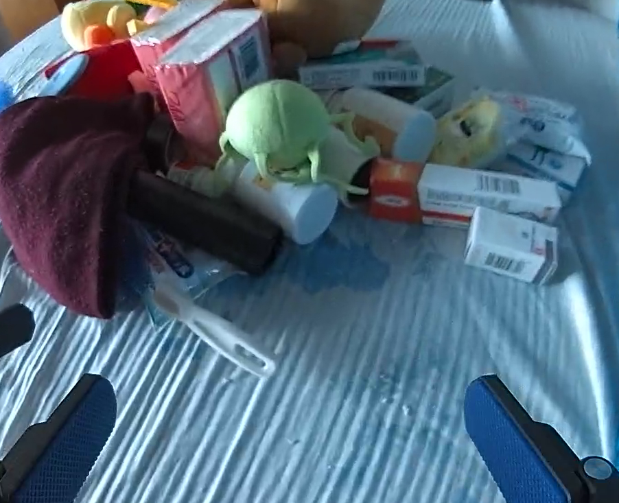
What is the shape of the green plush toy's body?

Round, like a dome

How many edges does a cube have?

A cube has twelve edges.

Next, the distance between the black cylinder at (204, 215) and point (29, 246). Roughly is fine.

The straight-line distance between the black cylinder at (204, 215) and point (29, 246) is 0.13 meters.

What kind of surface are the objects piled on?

A light blue striped cloth

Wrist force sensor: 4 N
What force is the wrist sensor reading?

4 N

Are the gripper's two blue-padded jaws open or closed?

The gripper's jaws are open, with a wide gap between them.

